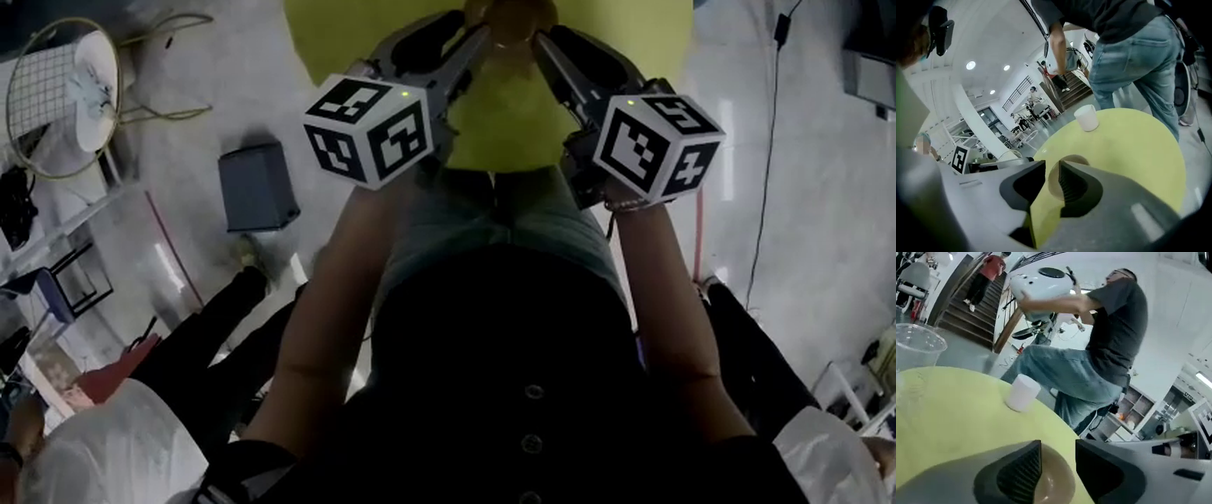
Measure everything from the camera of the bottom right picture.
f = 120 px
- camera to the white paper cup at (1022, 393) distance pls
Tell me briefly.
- Measured from the camera, the white paper cup at (1022, 393) is 32 cm away.
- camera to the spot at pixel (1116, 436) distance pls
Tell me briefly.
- Measured from the camera, the spot at pixel (1116, 436) is 145 cm away.
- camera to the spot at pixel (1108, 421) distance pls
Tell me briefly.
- Measured from the camera, the spot at pixel (1108, 421) is 171 cm away.
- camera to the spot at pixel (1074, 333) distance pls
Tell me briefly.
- Measured from the camera, the spot at pixel (1074, 333) is 277 cm away.
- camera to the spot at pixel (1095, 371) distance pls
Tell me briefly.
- Measured from the camera, the spot at pixel (1095, 371) is 50 cm away.
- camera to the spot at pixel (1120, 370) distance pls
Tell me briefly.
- Measured from the camera, the spot at pixel (1120, 370) is 49 cm away.
